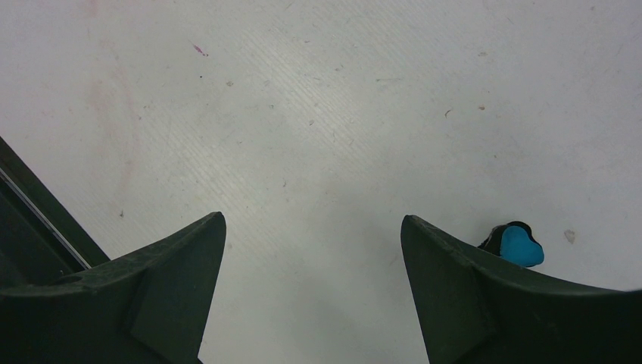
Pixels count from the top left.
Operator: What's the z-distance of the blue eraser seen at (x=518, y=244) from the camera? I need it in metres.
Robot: Relative to the camera, the blue eraser seen at (x=518, y=244) sits at a depth of 0.255 m.
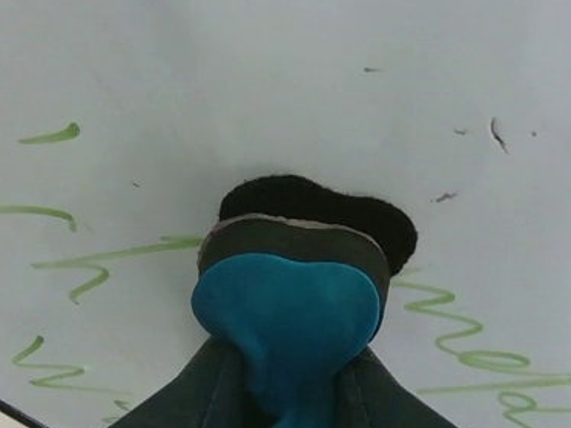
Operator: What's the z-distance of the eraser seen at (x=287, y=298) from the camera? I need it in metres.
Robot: Relative to the camera, the eraser seen at (x=287, y=298) sits at a depth of 0.118 m.
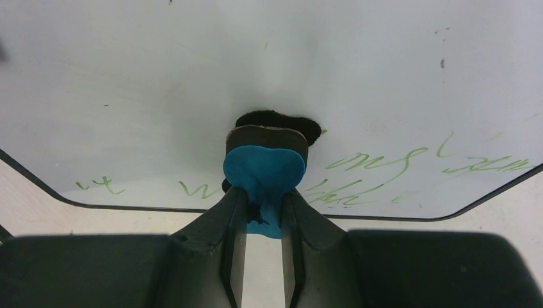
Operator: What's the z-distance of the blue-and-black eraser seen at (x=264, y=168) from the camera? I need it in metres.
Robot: Relative to the camera, the blue-and-black eraser seen at (x=264, y=168) sits at a depth of 0.116 m.
